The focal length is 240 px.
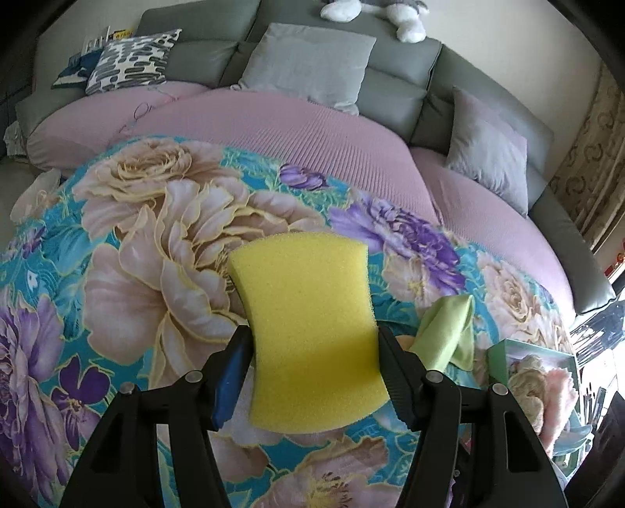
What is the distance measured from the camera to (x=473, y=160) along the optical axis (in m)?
0.579

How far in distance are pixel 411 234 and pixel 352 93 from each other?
0.582m

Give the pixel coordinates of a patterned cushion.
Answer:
[132, 58]

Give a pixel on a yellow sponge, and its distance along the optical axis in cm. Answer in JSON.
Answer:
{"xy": [308, 328], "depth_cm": 10.2}

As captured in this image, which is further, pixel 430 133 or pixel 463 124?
pixel 430 133

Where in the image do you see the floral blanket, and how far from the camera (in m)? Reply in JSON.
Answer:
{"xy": [156, 242], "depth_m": 0.188}

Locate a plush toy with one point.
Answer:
(409, 23)

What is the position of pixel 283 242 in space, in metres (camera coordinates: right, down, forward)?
(-0.014, -0.014, 0.119)

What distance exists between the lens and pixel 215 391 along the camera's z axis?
0.217 ft

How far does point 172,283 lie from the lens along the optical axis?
17.4 cm

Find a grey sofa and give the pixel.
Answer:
[402, 70]

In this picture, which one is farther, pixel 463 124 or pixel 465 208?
pixel 463 124

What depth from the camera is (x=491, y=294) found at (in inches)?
11.22

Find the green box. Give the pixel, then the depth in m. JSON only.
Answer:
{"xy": [504, 359], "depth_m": 0.184}

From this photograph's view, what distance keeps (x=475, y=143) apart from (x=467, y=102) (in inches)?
7.57

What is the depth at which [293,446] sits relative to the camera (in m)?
0.132

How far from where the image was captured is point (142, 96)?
464 mm

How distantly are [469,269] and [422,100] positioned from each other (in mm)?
786

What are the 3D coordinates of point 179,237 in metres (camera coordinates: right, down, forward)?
(-0.123, -0.030, 0.200)

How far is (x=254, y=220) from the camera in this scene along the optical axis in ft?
0.793

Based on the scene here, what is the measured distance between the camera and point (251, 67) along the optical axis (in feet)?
1.808

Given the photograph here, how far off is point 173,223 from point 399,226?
277 millimetres

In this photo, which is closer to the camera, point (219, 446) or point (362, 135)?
point (219, 446)
